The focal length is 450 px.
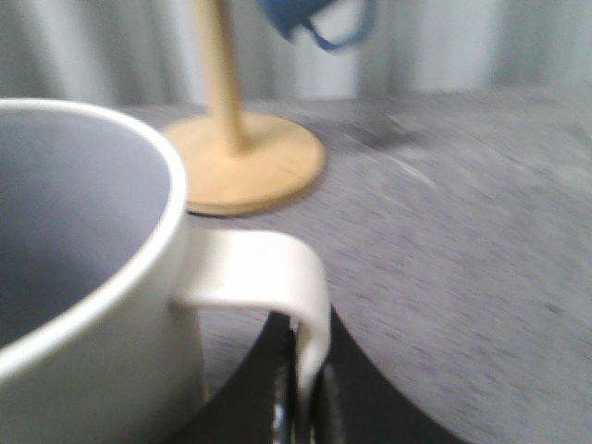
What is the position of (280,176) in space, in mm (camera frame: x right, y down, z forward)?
(-8, -23, 303)

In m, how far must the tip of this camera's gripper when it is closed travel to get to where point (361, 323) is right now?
0.10

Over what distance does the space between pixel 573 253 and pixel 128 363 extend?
24.8 centimetres

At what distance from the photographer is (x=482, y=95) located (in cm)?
44.1

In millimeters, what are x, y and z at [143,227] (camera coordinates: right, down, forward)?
(-36, 4, 109)

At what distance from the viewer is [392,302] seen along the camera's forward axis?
0.22 m

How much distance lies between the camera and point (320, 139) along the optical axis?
375mm

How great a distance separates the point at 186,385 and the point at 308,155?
24.5cm

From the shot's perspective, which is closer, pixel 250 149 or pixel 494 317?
pixel 494 317

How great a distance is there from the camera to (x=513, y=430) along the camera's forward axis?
0.546 ft

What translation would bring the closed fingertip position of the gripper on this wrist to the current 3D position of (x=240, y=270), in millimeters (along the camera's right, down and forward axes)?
(-13, -21, -35)

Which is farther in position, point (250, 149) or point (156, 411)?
point (250, 149)

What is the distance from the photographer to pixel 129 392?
73mm

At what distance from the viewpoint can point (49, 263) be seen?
4.77 inches

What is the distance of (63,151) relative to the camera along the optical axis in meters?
0.10

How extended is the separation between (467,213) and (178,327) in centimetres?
23.7

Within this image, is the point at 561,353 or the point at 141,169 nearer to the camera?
the point at 141,169

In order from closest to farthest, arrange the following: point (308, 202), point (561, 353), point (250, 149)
point (561, 353) < point (308, 202) < point (250, 149)

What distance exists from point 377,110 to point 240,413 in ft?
1.26

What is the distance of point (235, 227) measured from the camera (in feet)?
0.91

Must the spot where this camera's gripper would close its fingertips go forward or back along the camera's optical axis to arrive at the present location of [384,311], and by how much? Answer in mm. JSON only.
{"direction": "forward", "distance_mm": 99}

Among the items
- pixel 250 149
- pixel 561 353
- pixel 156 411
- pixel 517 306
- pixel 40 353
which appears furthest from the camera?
pixel 250 149

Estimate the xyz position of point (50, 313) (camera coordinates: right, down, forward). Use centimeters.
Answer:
(-6.8, 2.9, 12.9)

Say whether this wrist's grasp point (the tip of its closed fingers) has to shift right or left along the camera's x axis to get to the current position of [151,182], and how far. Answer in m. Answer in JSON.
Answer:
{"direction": "left", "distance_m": 0.034}

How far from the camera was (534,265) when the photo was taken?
23.9 cm

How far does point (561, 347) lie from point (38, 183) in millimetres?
205

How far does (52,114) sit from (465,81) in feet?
1.56
